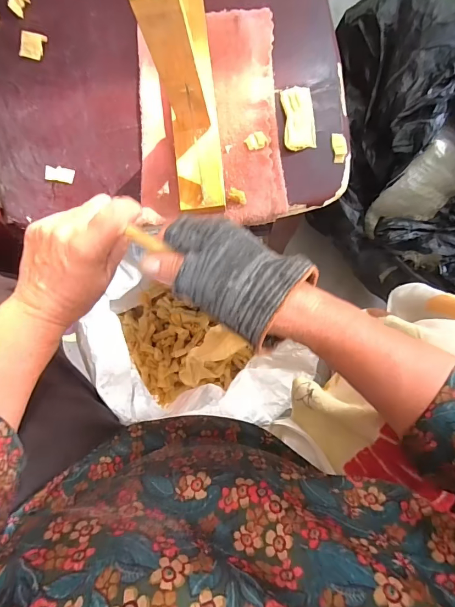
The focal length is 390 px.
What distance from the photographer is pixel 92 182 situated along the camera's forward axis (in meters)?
0.421

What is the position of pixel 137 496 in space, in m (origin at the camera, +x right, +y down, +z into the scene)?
(-0.053, 0.113, 0.227)

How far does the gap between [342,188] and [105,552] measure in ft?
1.241

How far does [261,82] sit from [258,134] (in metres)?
0.062

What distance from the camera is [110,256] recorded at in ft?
1.065

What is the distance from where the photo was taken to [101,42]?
0.438 metres

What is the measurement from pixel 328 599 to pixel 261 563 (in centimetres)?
3.4

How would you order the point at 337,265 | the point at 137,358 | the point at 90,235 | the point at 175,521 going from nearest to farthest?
the point at 175,521, the point at 90,235, the point at 137,358, the point at 337,265

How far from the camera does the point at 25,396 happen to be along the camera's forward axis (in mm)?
310

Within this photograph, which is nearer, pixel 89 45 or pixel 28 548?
pixel 28 548

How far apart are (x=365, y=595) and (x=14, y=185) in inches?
18.35

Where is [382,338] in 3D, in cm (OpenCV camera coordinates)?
(10.3, 2.3, 25.8)

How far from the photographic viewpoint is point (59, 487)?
353mm

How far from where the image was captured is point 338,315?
256mm

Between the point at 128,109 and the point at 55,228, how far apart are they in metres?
0.199

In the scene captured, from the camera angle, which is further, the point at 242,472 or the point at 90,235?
the point at 90,235

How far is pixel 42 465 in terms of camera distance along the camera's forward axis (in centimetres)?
38.9

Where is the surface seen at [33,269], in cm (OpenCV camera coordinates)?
(-15.9, -2.8, 31.8)

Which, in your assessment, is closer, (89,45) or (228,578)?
(228,578)

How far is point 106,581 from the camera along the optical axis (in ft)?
0.561

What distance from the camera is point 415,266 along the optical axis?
61.6 centimetres

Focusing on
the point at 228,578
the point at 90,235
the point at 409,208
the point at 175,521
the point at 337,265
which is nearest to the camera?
the point at 228,578

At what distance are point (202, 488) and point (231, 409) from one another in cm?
29.6
